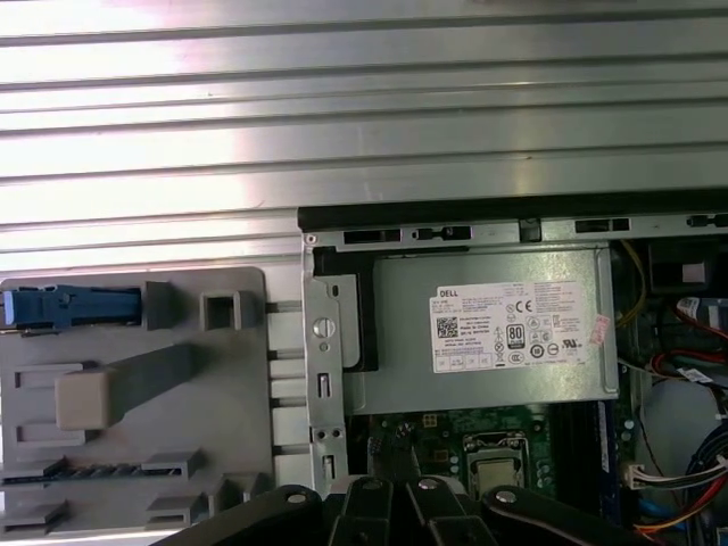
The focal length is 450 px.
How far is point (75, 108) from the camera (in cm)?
38.0
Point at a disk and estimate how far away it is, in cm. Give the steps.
Position in the image: (68, 305)
Edges: (70, 286), (73, 326)
Size in pixels = sqrt((73 - 70)**2 + (326 - 286)**2) = 40 px
True size ~ 2.3 cm
Distance = focal length * true size / size in pixels = 450 * 2.3 / 40 = 25.9 cm
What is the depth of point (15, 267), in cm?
37.6
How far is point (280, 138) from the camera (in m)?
0.383
